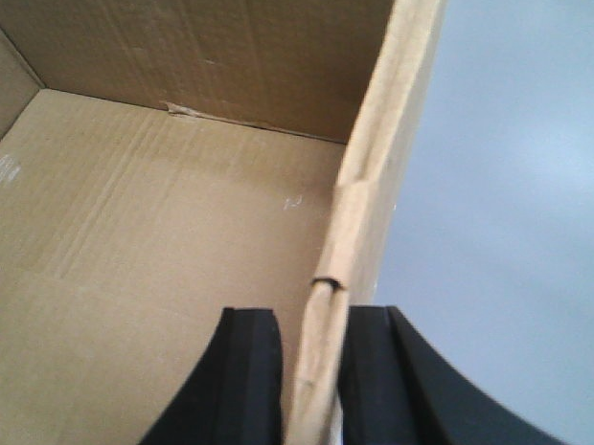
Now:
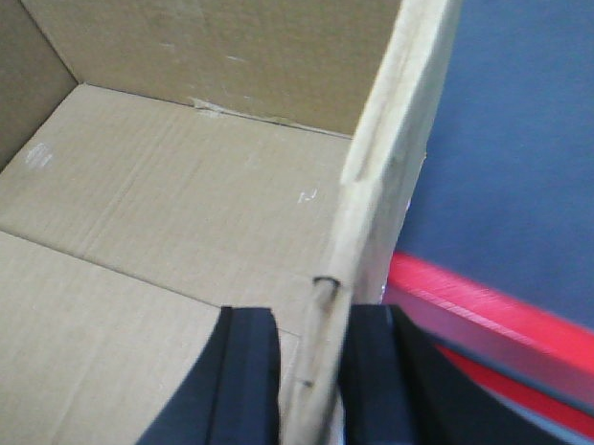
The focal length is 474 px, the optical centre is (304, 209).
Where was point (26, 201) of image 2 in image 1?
out of view
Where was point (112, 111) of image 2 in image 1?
[81, 118]
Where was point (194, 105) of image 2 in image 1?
[169, 110]
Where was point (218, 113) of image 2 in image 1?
[194, 117]
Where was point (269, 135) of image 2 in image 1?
[249, 138]
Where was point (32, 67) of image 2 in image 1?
out of view
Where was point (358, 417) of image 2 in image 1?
on the gripper
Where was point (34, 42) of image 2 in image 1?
out of view
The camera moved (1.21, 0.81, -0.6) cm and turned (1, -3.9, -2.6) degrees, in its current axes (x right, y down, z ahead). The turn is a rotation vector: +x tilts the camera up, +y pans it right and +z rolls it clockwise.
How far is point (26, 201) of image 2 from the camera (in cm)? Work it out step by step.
Match in image 1: out of view, so can't triangulate
Estimated depth ≈ 35.0 cm
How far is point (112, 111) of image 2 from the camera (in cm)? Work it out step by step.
Match in image 1: (81, 118)
Lens distortion: small
With the camera's turn undone = (81, 118) rotated by (-1, 3.9, 2.6) degrees = (124, 120)
Disparity in x = 124 − 112 = 12 px
Pixels from centre = 124 − 304 = -180 px
Depth = (focal length × move right − pixels from centre × move ahead) ÷ disparity = (474 × 1.21 − (-180) × (-0.6)) ÷ 12 = (573.54 − 108) ÷ 12 = 465.54 ÷ 12 = 38.8 cm
